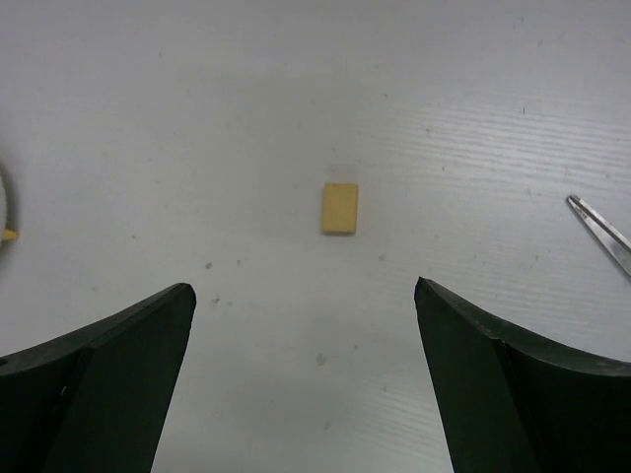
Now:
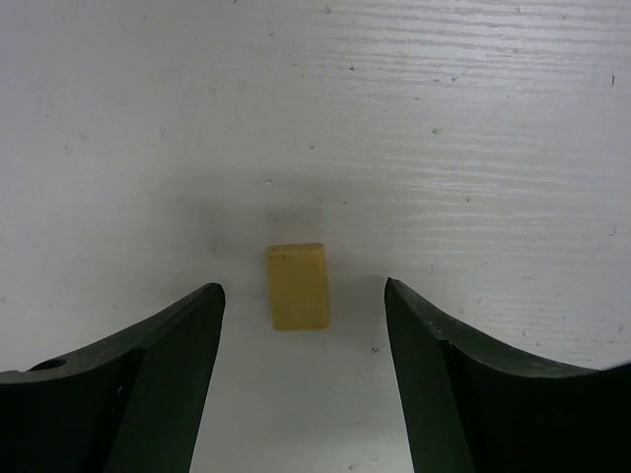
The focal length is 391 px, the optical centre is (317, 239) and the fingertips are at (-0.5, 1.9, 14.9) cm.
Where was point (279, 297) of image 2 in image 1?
[328, 208]
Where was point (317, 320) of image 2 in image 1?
[349, 225]
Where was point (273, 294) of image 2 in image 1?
[324, 206]
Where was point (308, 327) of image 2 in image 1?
[342, 231]
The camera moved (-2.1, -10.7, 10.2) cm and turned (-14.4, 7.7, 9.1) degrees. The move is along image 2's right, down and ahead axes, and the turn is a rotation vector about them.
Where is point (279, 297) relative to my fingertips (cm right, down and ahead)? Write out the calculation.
Match in image 1: (328, 208)
Lens distortion: small
With the camera's turn undone = (328, 208) rotated by (14.4, -7.7, -9.1) degrees = (261, 107)
Shift in y = 107 - 297 = -190 px
Pixels from centre = 107 - 239 = -132 px
Depth = (focal length * move down - pixels from centre * move ahead) / shift = (391 * (-10.7) - (-132) * 10.2) / (-190) = (-4183.7 - (-1346.4)) / (-190) = -2837.3 / (-190) = 14.9 cm
Right of the camera = (x - centre x) * depth / focal length = (279 - 317) * 14.9 / 391 = -1.4 cm
Down from the camera = (y - centre y) * depth / focal length = (297 - 239) * 14.9 / 391 = 2.2 cm
Offset = (right, down, depth) - fingertips = (-1.4, 2.2, 14.9) - (-0.5, 1.9, 14.9) = (-0.9, 0.3, 0.0) cm
Would the fingertips close on that exact spot? yes
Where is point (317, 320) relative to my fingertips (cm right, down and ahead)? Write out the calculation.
Match in image 1: (349, 225)
Lens distortion: small
With the camera's turn undone = (349, 225) rotated by (14.4, -7.7, -9.1) degrees = (286, 123)
Shift in y = 123 - 320 = -197 px
Pixels from centre = 123 - 239 = -116 px
Depth = (focal length * move down - pixels from centre * move ahead) / shift = (391 * (-10.7) - (-116) * 10.2) / (-197) = (-4183.7 - (-1183.2)) / (-197) = -3000.5 / (-197) = 15.2 cm
Right of the camera = (x - centre x) * depth / focal length = (317 - 317) * 15.2 / 391 = 0.0 cm
Down from the camera = (y - centre y) * depth / focal length = (320 - 239) * 15.2 / 391 = 3.1 cm
Offset = (right, down, depth) - fingertips = (0.0, 3.1, 15.2) - (-0.5, 1.9, 14.9) = (0.5, 1.2, 0.3) cm
Would the fingertips close on that exact spot? maybe
